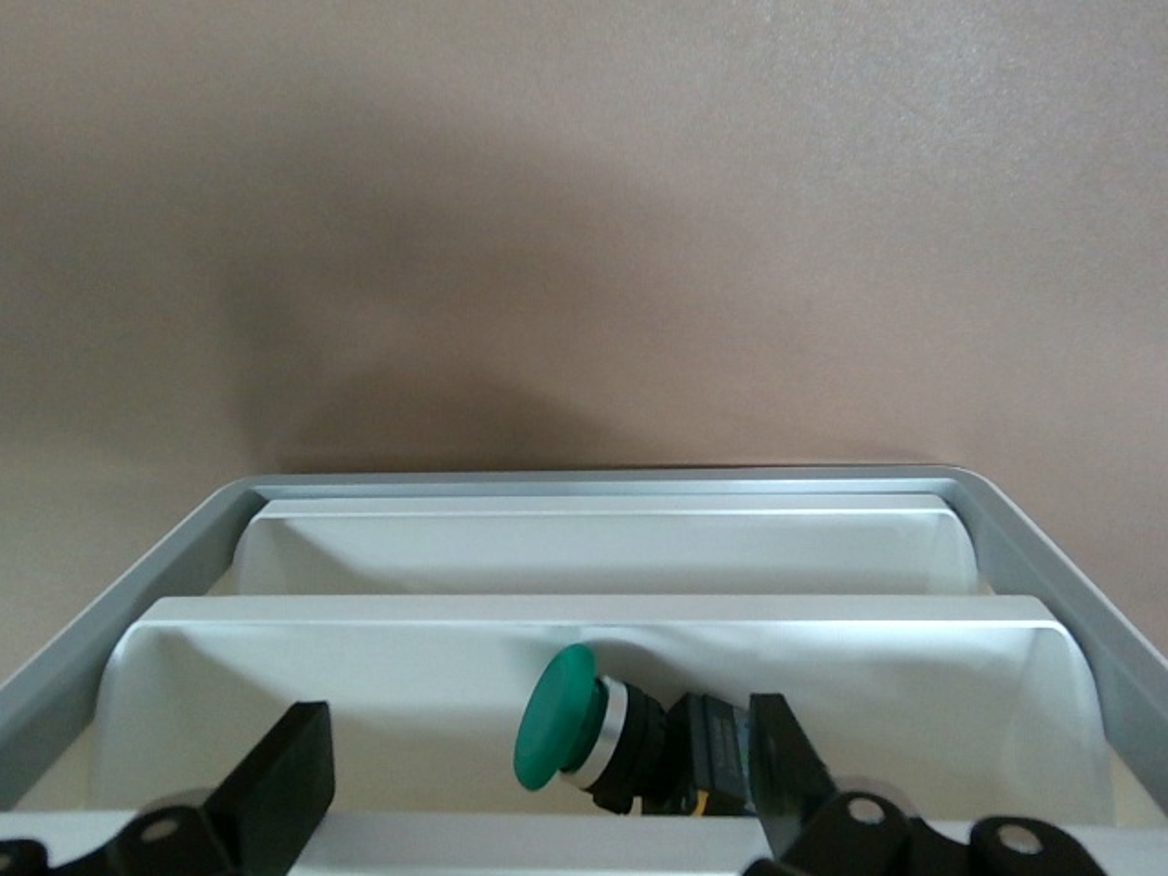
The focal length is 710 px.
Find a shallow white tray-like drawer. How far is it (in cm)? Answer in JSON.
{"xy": [895, 542], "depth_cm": 24.4}
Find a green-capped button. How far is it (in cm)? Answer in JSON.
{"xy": [570, 698], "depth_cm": 17.6}
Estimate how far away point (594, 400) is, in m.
0.257
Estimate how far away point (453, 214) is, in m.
0.231
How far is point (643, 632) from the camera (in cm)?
18.7
